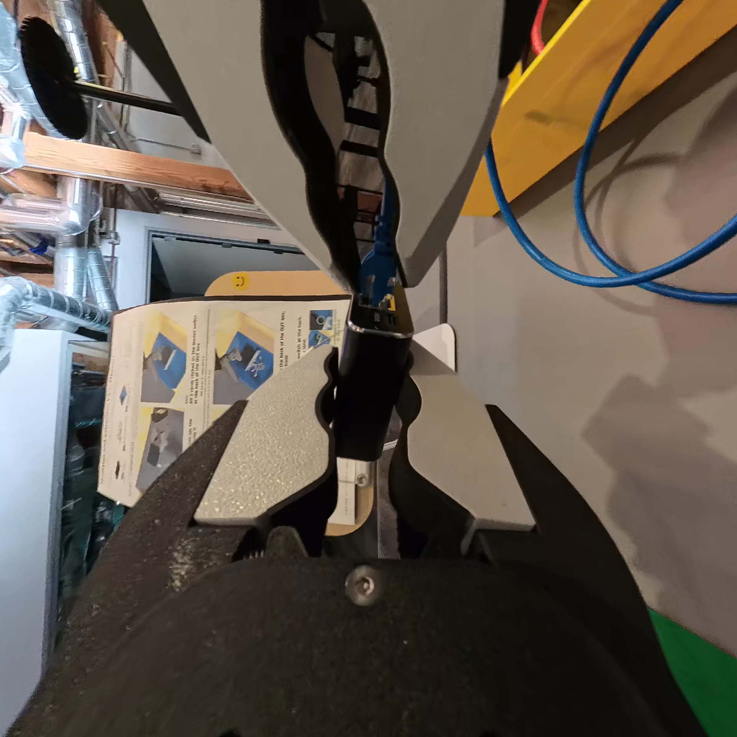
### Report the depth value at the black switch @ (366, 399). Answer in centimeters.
I'd estimate 10.6 cm.

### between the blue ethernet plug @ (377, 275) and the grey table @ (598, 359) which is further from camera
The grey table, by depth.

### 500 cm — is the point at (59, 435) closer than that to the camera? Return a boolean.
true

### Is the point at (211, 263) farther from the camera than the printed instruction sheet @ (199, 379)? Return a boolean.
true

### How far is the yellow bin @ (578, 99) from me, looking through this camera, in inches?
The yellow bin @ (578, 99) sits about 8.4 in away.

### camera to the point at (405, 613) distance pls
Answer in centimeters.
4.6 cm, roughly.

